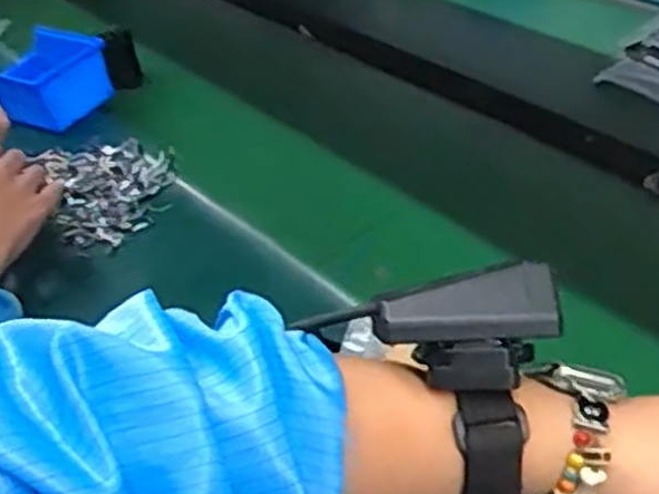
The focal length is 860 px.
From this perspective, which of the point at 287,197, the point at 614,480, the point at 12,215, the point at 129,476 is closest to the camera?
the point at 129,476

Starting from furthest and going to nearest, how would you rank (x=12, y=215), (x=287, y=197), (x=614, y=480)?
(x=287, y=197)
(x=12, y=215)
(x=614, y=480)

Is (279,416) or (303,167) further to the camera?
(303,167)

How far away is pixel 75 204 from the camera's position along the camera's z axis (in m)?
0.888

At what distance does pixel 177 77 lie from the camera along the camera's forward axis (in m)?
1.102

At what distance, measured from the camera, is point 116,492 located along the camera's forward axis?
0.273 meters

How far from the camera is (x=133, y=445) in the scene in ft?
0.941

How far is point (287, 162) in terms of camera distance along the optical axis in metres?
1.006

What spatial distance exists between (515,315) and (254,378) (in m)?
0.100

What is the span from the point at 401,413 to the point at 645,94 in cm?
74.5

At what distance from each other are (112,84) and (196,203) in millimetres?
289

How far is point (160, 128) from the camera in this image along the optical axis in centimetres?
104.2

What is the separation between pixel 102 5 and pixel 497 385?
4.171 feet

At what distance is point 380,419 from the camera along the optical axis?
1.056ft

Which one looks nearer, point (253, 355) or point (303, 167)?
point (253, 355)

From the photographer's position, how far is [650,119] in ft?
3.039

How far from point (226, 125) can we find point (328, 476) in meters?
0.795

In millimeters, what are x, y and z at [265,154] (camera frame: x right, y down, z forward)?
(-72, -107, 1014)

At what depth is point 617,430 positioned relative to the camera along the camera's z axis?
0.319 meters

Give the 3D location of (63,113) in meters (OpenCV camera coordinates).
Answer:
(-0.297, -0.150, 1.005)

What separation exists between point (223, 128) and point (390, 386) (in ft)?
2.485

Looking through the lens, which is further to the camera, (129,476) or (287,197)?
(287,197)

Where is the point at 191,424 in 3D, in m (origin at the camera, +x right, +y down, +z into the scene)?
(-0.044, 0.057, 0.284)
